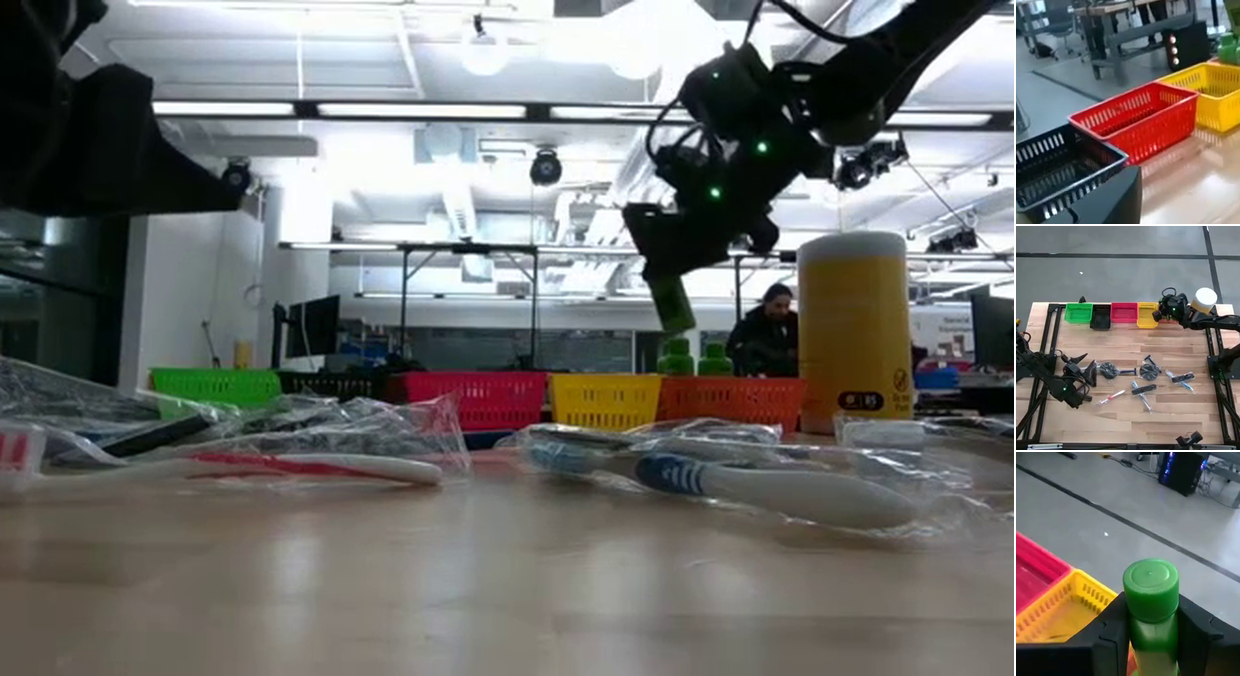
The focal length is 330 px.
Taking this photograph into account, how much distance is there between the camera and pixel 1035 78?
4.904 meters

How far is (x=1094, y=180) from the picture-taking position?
1.054 feet

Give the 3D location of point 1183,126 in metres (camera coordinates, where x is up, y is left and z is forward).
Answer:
(-0.020, -0.077, 0.446)

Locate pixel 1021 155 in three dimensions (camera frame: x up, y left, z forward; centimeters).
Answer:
(-5.5, 13.1, 43.6)

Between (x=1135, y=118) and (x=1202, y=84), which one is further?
(x=1202, y=84)

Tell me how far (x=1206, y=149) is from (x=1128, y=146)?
0.333ft

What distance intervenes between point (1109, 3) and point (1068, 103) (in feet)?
3.696

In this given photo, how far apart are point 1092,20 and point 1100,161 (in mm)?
3785

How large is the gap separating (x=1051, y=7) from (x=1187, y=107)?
4827mm

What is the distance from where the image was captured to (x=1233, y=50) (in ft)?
1.802

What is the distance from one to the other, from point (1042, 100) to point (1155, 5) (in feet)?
5.652

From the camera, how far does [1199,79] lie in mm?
574

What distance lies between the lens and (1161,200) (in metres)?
0.345

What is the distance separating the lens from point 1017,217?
376 millimetres

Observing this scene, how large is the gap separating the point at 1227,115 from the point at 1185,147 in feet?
0.234

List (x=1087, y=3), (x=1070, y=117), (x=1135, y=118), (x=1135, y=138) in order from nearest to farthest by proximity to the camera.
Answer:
(x=1135, y=138) < (x=1070, y=117) < (x=1135, y=118) < (x=1087, y=3)

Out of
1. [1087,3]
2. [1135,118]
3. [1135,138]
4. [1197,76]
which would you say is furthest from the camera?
[1087,3]

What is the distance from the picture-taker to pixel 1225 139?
1.415ft

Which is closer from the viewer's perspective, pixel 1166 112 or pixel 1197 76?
pixel 1166 112

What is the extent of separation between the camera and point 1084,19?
13.185ft

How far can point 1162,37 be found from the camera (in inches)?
156.54

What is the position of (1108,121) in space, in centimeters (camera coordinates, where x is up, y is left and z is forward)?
(-1.5, 2.8, 49.9)

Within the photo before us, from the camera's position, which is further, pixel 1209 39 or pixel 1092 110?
pixel 1209 39
